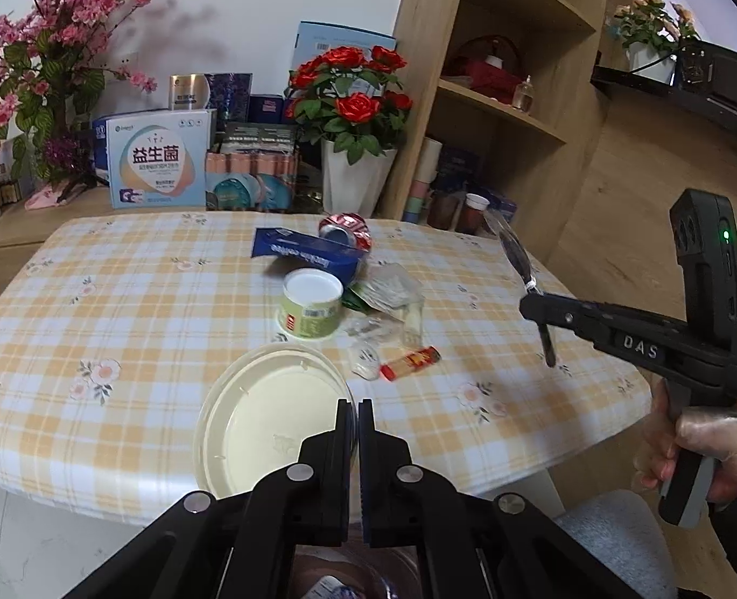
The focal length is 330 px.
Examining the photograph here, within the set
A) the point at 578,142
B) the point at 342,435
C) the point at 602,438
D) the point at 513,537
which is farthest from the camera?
the point at 578,142

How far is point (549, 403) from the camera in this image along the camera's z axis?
1.291ft

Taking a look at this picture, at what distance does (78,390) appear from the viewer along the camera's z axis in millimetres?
240

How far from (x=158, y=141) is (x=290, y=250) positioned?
0.513 m

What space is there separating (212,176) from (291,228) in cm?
21.7

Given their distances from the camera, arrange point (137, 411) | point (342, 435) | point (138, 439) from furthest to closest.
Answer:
point (137, 411) > point (138, 439) > point (342, 435)

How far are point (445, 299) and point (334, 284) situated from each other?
218 mm

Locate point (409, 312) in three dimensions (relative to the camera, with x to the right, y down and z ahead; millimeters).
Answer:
(58, 18, 459)

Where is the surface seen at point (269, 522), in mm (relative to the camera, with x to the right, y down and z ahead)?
(-19, 43, 52)

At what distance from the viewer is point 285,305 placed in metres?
0.380

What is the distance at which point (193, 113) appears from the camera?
57.2 cm

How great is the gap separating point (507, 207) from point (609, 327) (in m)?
0.878

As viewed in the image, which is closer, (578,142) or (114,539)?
(114,539)

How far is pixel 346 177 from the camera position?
27.52 inches

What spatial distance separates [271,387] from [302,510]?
0.107 m

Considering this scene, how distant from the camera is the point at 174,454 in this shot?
0.761 feet

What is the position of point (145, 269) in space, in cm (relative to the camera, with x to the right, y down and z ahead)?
(-34.2, -5.3, 42.7)

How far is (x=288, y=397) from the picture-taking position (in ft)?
0.513

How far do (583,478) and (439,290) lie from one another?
2.422ft

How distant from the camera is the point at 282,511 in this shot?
5.5 cm

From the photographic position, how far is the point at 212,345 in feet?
1.134

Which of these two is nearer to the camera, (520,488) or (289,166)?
(289,166)
